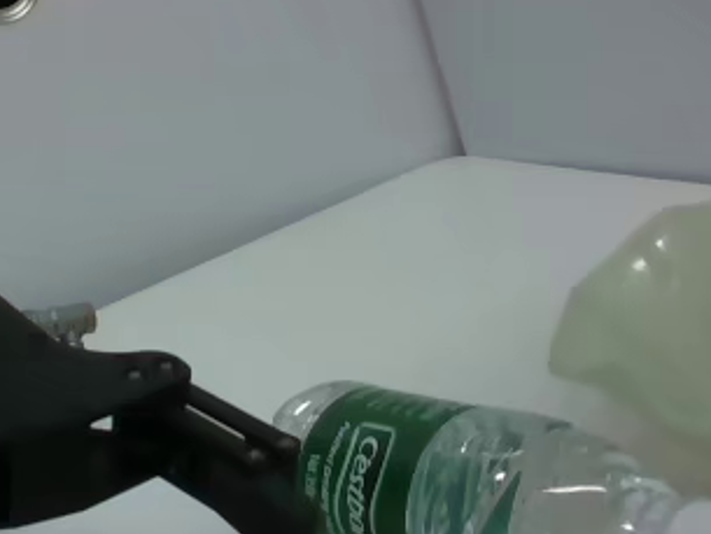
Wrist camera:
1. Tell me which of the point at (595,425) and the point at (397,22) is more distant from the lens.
The point at (397,22)
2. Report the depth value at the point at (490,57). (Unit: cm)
88.4 centimeters
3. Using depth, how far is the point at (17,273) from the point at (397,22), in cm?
29.5 centimeters
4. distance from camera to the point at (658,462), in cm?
49.4 centimeters
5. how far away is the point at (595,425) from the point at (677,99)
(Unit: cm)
27.5 centimeters
